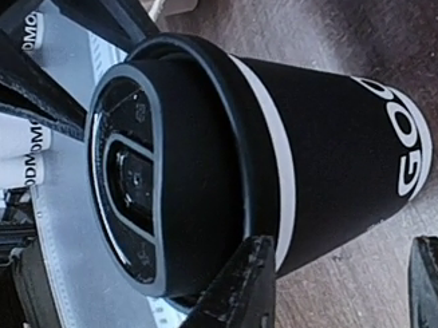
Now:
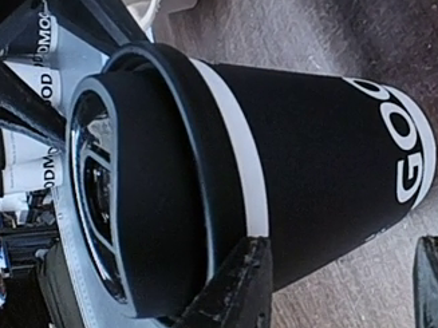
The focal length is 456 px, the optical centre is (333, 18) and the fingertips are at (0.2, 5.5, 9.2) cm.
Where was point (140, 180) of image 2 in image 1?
[183, 163]
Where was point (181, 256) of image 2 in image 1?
[214, 239]
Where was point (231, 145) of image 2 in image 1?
[268, 132]
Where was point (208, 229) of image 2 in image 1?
[246, 211]
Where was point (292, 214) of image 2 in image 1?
[309, 203]
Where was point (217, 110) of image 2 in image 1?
[255, 99]
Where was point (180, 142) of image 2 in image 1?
[219, 128]
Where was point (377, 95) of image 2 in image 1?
[382, 95]
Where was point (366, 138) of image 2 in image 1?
[373, 134]
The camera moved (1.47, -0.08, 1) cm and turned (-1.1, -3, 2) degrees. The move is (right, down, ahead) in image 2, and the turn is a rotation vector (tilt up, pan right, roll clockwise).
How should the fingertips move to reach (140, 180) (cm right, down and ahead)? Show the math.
In image 1: (183, 163)
Lens distortion: too large to triangulate
Depth by eye ≈ 9.1 cm
Right of the camera ≈ -4.3 cm
Down from the camera ≈ 3.6 cm
From the fingertips = (right, down, depth) − fingertips = (-4.3, 3.6, 9.1) − (0.2, 5.5, 9.2) = (-4.5, -1.9, -0.1) cm
Between the fingers? maybe
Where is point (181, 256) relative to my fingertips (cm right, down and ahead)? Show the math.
In image 1: (214, 239)
Lens distortion: too large to triangulate
Depth by eye ≈ 9.2 cm
Right of the camera ≈ -3.5 cm
Down from the camera ≈ 5.6 cm
From the fingertips = (right, down, depth) − fingertips = (-3.5, 5.6, 9.2) − (0.2, 5.5, 9.2) = (-3.7, 0.1, 0.0) cm
Between the fingers? maybe
